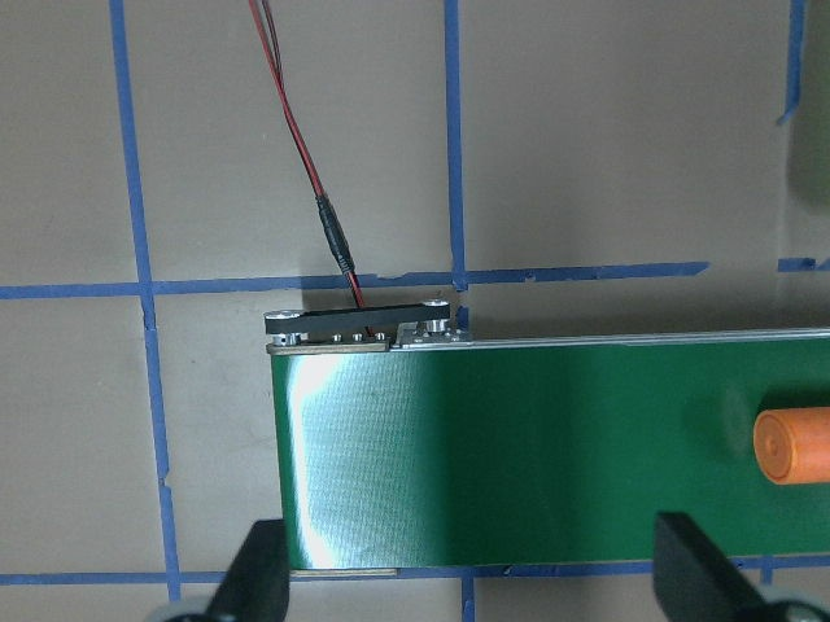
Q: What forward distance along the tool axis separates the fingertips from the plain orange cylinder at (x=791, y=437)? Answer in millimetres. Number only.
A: 202
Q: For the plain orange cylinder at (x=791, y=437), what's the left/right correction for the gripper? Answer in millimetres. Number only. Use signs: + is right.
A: 212
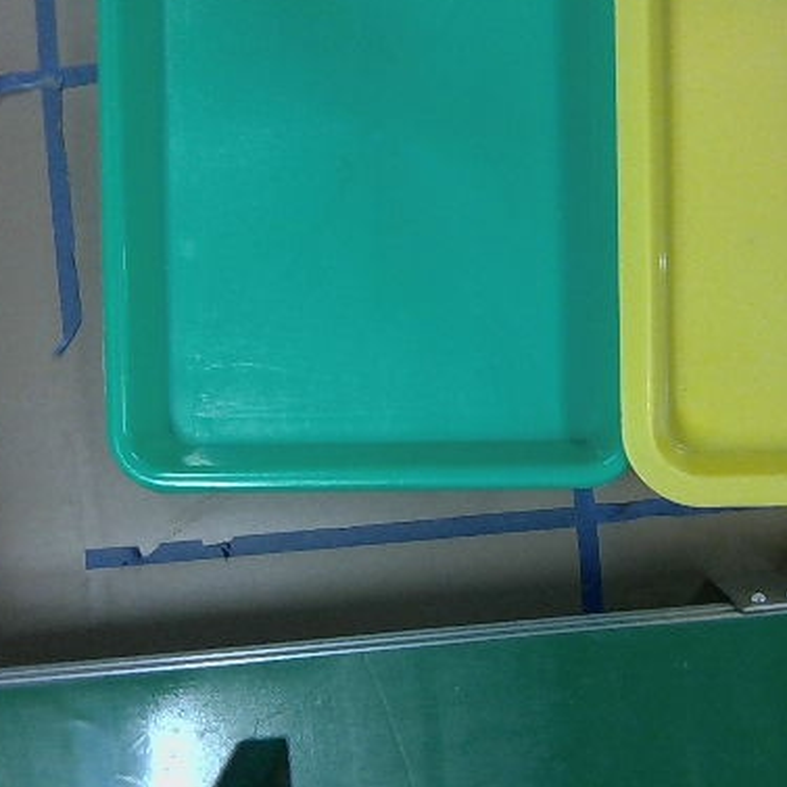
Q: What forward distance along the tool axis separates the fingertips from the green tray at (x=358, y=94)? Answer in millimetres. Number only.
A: 329
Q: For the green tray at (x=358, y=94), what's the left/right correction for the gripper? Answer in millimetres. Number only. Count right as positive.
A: -85
